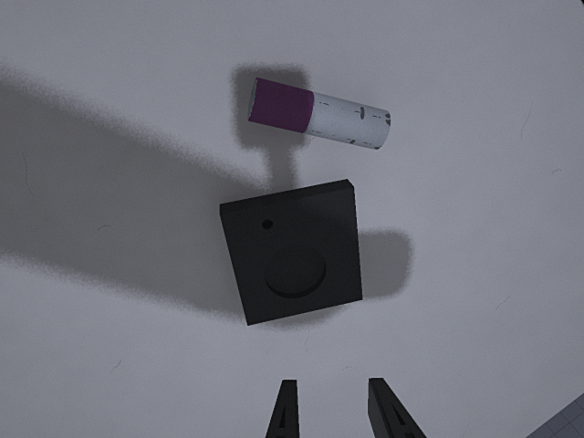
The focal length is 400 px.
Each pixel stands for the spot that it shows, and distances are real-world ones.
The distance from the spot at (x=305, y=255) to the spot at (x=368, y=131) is 0.08 m.
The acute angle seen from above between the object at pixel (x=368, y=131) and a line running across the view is 15 deg.
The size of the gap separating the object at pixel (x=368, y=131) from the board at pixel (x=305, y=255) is 0.02 m.
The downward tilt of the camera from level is 63 deg.
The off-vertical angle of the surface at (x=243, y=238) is 90 deg.
